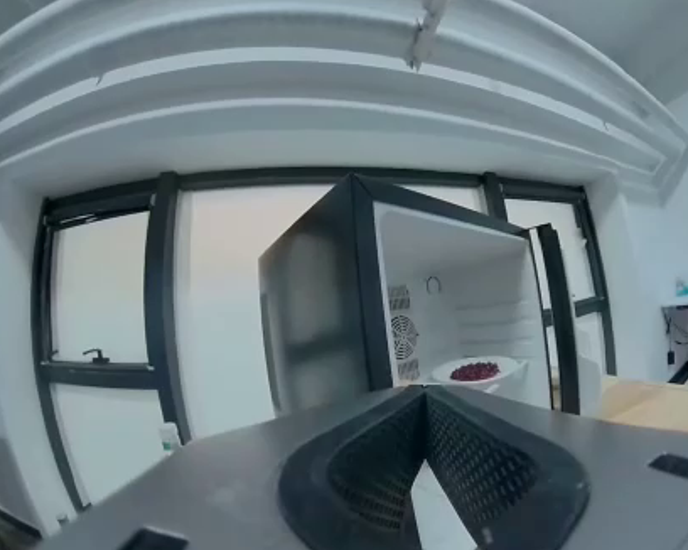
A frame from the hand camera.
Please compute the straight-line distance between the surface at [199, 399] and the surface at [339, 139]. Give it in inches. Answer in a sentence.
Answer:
distance from the surface at [199, 399] to the surface at [339, 139] is roughly 49.7 in
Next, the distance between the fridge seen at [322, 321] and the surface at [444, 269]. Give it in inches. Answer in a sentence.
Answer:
As the crow flies, the fridge seen at [322, 321] to the surface at [444, 269] is 15.3 in.
